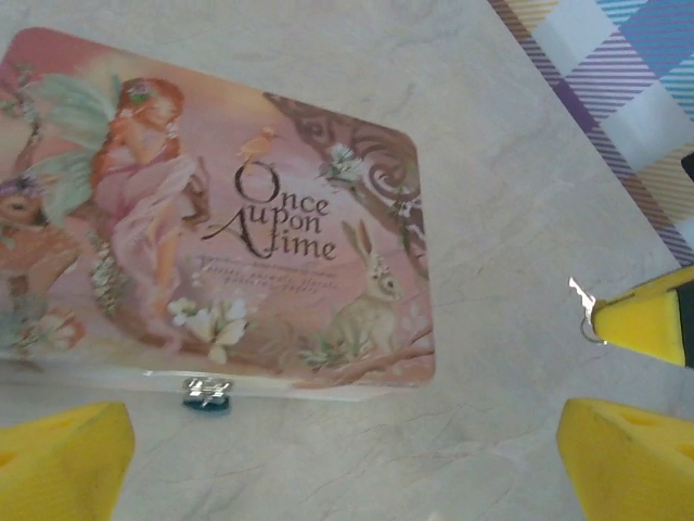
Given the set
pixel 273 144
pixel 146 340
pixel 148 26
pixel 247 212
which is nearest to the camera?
pixel 146 340

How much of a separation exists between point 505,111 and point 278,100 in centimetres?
35.3

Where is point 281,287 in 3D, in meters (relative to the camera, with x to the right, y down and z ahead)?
(-0.031, 0.013, 0.224)

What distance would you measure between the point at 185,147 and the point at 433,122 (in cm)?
30.1

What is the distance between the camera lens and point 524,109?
53.4cm

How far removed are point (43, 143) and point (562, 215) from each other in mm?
479

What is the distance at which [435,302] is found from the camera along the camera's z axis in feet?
1.191

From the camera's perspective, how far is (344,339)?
0.225m

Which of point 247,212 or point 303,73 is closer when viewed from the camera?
point 247,212

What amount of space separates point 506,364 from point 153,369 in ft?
0.956

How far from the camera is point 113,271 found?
19.4cm

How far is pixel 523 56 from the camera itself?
58.8 centimetres

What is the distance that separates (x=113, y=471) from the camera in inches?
3.42

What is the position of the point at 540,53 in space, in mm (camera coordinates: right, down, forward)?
(307, -320, 648)

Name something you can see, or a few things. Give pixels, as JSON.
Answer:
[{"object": "padlock", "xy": [207, 394]}]

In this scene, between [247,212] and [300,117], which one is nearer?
[247,212]

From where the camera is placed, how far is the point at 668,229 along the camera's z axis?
59.5 cm

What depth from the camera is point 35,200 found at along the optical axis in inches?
7.59
